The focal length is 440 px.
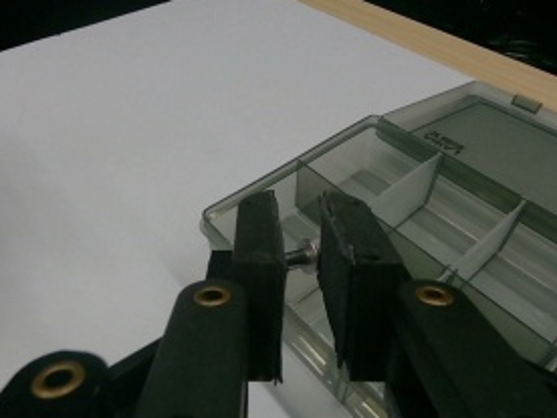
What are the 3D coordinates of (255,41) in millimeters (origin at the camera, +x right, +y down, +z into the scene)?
(-23, -162, 419)

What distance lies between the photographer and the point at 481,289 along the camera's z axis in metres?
0.229

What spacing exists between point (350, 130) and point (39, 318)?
0.195 meters

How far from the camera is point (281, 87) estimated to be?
1.193 ft

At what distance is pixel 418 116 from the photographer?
0.983ft

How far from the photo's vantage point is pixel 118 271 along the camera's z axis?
0.773 ft

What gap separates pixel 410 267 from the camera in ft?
0.685

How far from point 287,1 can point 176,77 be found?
0.625 ft

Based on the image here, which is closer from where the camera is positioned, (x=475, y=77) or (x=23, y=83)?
(x=23, y=83)

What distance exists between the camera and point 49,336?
0.209 m

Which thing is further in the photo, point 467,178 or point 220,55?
point 220,55

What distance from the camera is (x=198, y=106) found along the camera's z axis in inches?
13.56

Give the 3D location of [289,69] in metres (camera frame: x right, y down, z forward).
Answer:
(0.009, -0.122, 0.384)

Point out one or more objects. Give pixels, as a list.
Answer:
- small screw (299, 255)

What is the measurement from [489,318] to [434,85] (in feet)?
0.781

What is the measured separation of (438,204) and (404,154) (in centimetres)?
3.6

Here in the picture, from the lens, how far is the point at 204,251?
24.6 centimetres

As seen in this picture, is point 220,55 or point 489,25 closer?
point 220,55
